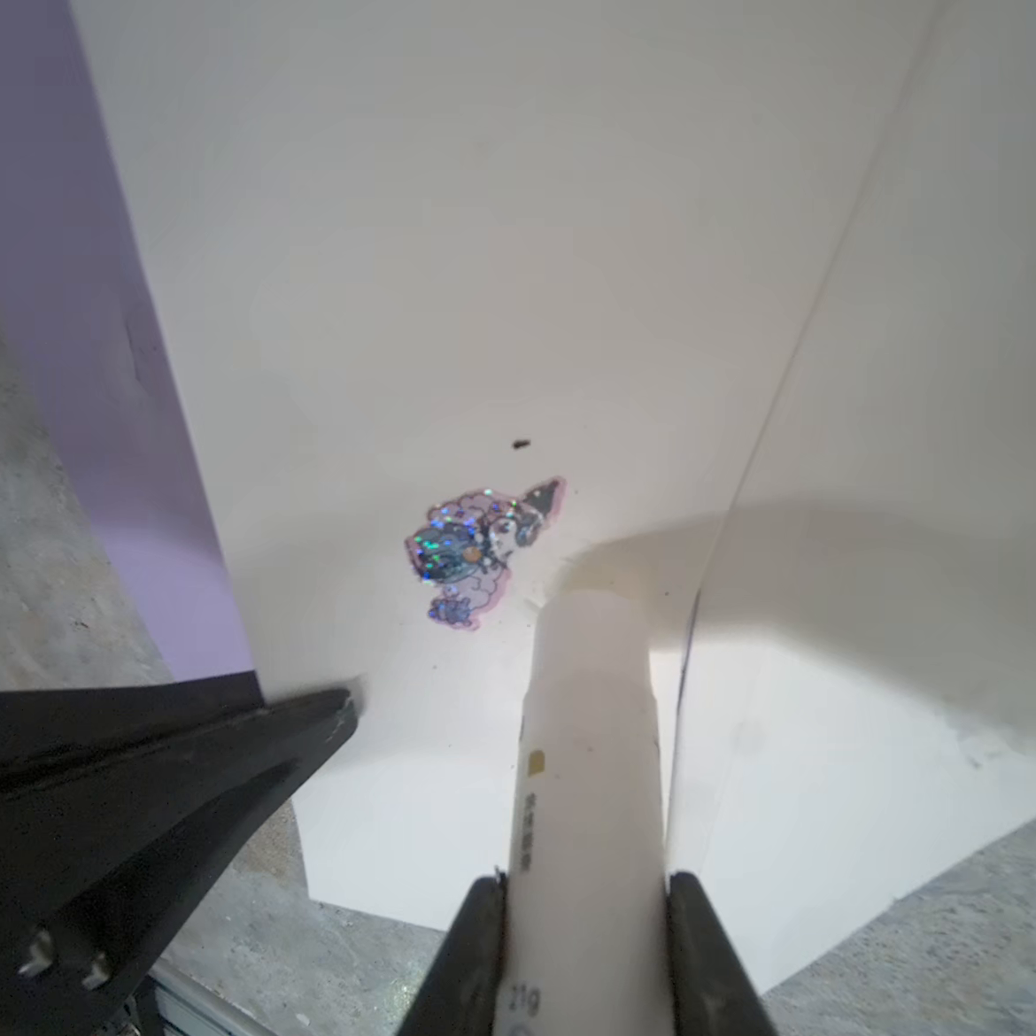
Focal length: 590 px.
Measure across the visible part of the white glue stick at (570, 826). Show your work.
True span ≈ 2.3 cm
Opposite edges: (514, 826), (661, 826)
Apparent span = 661 − 514 = 147 px
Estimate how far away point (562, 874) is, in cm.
8.2
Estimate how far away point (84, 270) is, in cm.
17.5
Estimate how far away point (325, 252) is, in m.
0.109
